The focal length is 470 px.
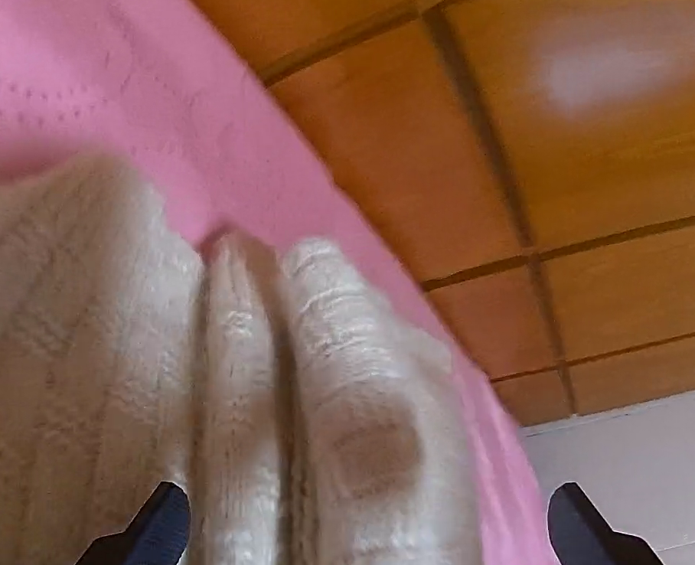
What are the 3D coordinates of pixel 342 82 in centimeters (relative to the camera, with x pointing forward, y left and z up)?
(38.5, 0.6, 17.5)

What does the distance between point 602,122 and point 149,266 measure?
0.432m

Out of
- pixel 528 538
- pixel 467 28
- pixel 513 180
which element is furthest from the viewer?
pixel 528 538

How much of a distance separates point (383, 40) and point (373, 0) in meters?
0.038

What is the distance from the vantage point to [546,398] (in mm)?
977

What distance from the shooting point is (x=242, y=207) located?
0.275m

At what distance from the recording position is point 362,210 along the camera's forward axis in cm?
51.2

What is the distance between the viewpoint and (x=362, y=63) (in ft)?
1.213

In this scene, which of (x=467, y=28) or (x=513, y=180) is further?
(x=513, y=180)

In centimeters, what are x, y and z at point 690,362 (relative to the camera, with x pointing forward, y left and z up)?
(81.7, -74.4, -14.4)

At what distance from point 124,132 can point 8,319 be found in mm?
124

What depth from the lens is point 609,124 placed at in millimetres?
401

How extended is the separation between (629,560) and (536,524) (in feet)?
3.022

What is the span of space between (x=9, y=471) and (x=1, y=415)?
0.013 metres

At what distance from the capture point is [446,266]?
1.966ft

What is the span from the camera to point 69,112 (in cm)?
16.4

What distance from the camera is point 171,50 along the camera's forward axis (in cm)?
25.2

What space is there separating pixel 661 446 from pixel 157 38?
1.244 meters

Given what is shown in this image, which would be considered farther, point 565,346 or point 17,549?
point 565,346

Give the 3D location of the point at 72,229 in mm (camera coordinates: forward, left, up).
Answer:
(127, 84, 19)

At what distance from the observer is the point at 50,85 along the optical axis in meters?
0.157

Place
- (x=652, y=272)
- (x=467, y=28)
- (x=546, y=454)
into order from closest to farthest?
(x=467, y=28) → (x=652, y=272) → (x=546, y=454)
